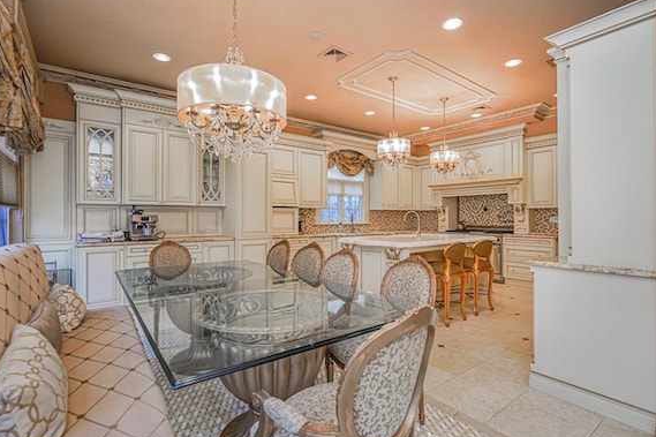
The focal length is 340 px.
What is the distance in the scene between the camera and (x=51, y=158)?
388 centimetres

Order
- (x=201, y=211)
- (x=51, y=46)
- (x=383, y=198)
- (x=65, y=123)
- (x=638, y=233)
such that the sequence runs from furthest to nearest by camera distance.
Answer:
(x=383, y=198), (x=201, y=211), (x=65, y=123), (x=51, y=46), (x=638, y=233)

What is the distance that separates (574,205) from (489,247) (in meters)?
1.97

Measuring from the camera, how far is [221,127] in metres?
2.30

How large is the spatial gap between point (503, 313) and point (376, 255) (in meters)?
1.72

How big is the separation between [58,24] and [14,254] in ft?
7.59

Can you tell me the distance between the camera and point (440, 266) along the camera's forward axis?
13.2 ft

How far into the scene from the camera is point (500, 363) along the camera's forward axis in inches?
108

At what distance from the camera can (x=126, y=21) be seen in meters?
2.89

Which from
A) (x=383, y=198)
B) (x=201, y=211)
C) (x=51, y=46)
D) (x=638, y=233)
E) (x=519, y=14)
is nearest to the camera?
(x=638, y=233)

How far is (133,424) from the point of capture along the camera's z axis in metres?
1.19

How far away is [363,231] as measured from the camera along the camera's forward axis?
7104 millimetres

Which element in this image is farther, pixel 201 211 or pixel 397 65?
pixel 201 211

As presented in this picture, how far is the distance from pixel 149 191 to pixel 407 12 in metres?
3.53

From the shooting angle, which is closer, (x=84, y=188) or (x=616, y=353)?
(x=616, y=353)

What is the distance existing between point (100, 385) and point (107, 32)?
311 cm

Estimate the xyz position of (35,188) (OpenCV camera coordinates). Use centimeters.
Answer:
(-328, -34, 377)

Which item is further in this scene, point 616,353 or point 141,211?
point 141,211

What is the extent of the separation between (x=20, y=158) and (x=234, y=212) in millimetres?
2375

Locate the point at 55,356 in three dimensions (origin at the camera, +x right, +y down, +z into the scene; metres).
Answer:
(-1.04, 0.53, 1.30)

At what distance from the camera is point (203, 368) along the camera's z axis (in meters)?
1.19

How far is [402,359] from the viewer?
104 centimetres

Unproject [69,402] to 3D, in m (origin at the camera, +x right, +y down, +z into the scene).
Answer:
(-0.98, 0.70, 1.29)
